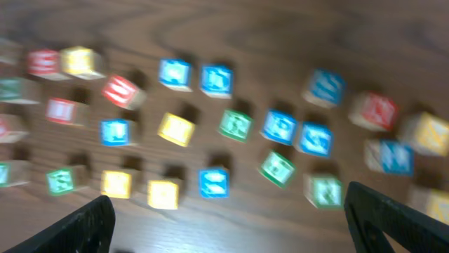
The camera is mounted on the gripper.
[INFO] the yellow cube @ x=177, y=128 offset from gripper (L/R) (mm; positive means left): +55
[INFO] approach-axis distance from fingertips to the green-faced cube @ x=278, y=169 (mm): 145
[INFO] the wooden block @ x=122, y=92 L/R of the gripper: left
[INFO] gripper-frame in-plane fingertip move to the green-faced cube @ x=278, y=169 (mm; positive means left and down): [-63, +82]
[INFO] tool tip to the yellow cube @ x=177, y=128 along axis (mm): 175
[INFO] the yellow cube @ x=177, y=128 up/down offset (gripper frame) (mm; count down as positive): +46
